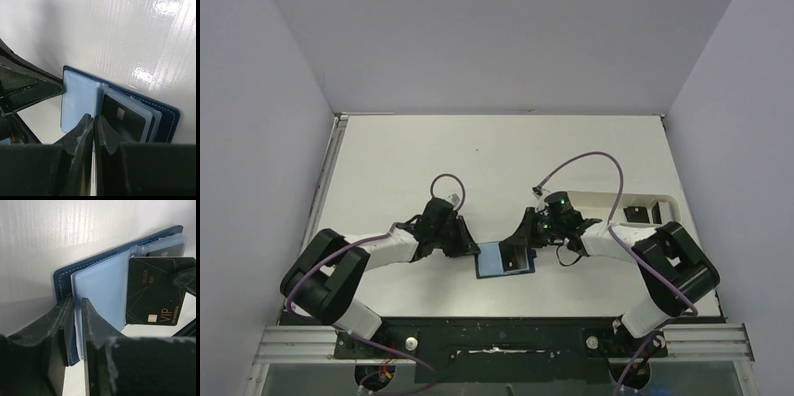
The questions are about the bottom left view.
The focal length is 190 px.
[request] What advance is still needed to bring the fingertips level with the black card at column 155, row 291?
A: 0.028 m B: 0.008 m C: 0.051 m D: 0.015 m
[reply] A
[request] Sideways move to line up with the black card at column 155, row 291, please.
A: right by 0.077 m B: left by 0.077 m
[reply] A
